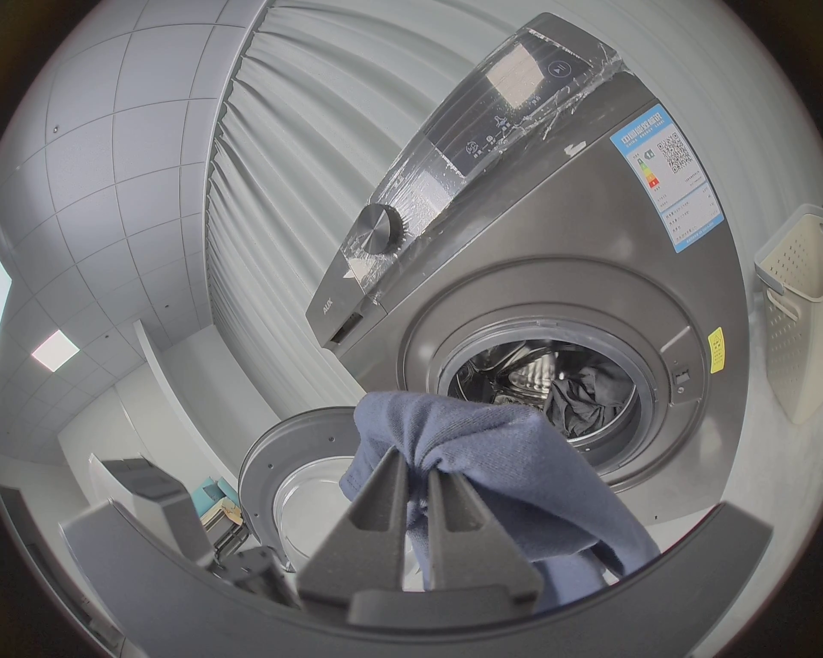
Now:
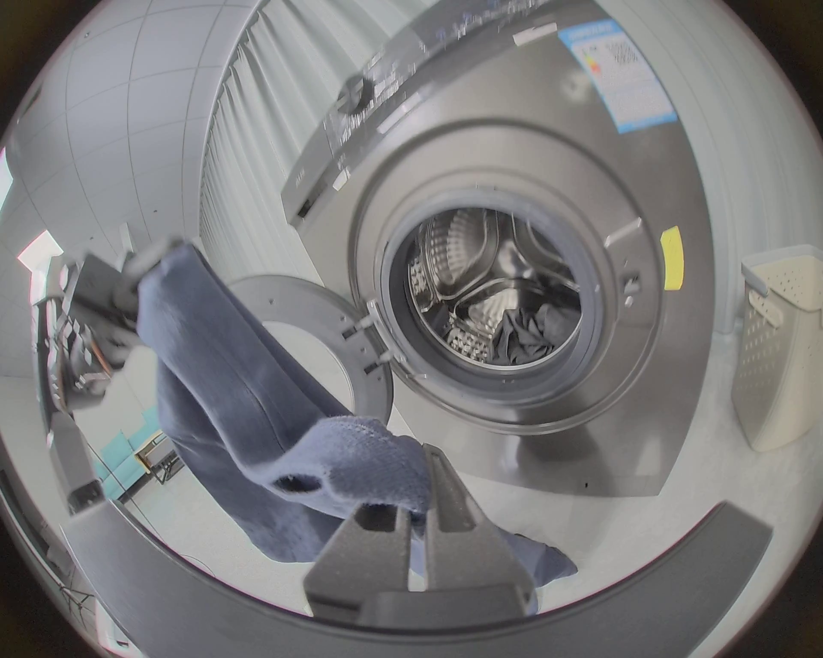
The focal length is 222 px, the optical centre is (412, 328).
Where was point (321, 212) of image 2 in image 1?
[360, 341]
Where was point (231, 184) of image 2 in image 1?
[239, 279]
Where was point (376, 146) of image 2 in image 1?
[417, 286]
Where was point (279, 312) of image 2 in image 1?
[340, 446]
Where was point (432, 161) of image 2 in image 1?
[481, 297]
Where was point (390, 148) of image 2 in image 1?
[434, 289]
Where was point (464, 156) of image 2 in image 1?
[516, 292]
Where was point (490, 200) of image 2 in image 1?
[550, 334]
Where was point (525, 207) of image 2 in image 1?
[585, 336]
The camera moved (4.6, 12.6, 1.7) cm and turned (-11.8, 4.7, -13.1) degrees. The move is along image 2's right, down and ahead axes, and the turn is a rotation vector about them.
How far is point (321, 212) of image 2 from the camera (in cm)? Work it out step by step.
Same point in image 1: (360, 341)
Lens distortion: too large to triangulate
Depth ~ 34.7 cm
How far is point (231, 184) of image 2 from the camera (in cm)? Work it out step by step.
Same point in image 1: (239, 279)
Lens distortion: too large to triangulate
Depth ~ 136.8 cm
